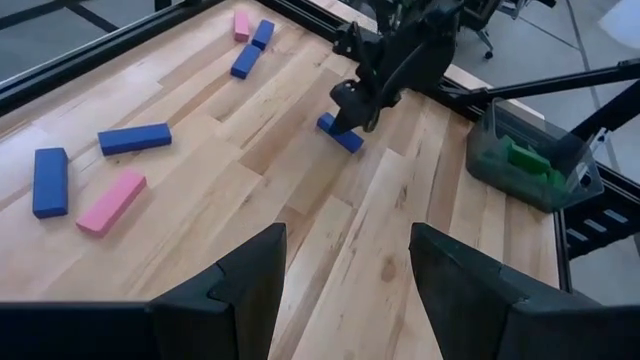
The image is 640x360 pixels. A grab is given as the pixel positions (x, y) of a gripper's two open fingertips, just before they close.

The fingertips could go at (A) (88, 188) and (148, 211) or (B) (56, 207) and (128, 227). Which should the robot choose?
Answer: A

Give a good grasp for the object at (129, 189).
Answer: [[96, 194], [135, 213]]

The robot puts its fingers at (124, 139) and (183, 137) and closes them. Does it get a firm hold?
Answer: No

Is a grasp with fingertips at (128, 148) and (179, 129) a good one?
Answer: No

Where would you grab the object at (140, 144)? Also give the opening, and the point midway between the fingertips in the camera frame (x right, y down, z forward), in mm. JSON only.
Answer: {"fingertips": [[128, 125], [133, 160]], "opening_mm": 55, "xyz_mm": [-229, -48, 385]}

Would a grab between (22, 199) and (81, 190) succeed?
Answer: Yes

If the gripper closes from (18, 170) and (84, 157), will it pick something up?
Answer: Yes

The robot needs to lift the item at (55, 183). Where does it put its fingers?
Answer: [[22, 187], [81, 180]]

